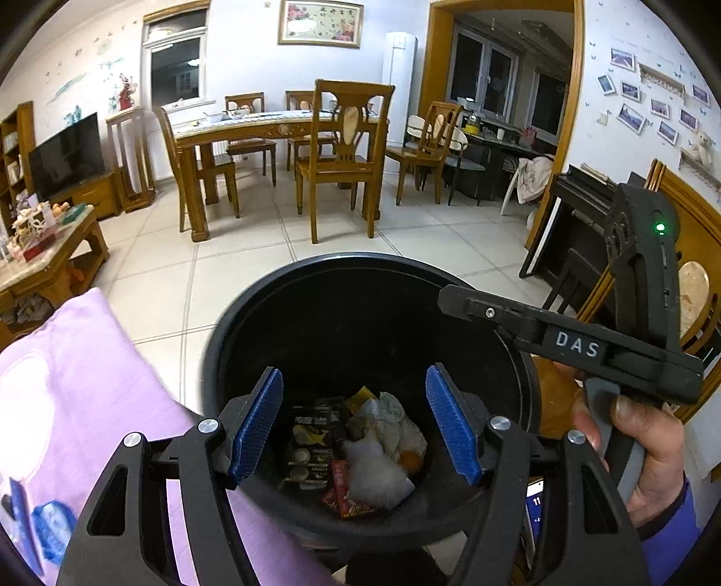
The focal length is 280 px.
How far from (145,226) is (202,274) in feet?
3.80

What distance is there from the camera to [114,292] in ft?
4.11

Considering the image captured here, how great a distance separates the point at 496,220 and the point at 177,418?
291.1 cm

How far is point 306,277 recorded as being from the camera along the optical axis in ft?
0.92

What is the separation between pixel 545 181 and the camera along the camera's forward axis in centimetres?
176.2

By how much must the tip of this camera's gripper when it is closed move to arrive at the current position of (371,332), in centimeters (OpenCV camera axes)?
(2.2, 0.3, 21.9)

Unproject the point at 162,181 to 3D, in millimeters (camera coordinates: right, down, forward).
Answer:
(-2265, -1430, 2478)

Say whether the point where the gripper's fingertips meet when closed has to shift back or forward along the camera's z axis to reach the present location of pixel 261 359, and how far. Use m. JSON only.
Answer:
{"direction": "forward", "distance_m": 0.128}

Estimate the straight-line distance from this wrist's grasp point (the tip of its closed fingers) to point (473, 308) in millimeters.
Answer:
78

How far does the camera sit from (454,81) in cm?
287.8

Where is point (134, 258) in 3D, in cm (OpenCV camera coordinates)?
(-158.3, -31.4, 152.0)

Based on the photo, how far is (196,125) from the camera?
4.321ft

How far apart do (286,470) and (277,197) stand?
237.3 centimetres

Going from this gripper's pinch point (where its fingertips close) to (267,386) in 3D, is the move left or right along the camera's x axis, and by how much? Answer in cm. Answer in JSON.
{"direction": "left", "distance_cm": 3.3}

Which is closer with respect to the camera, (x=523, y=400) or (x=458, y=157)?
(x=523, y=400)

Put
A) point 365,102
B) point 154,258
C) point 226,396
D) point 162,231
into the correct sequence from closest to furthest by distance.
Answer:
point 226,396
point 365,102
point 154,258
point 162,231

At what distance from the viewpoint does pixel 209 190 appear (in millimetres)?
2162

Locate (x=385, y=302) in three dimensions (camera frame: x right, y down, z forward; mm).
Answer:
(36, -1, 325)

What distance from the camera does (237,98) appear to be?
7.158 feet

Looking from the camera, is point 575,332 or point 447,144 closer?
point 575,332

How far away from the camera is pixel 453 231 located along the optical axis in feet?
6.93

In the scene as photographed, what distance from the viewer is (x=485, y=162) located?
2.45m

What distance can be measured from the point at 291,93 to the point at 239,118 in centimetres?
161.5

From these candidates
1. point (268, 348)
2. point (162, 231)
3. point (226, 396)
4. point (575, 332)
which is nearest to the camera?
point (575, 332)

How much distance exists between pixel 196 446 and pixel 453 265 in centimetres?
182.3

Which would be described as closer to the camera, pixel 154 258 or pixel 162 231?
pixel 154 258

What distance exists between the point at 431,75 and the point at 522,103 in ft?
6.97
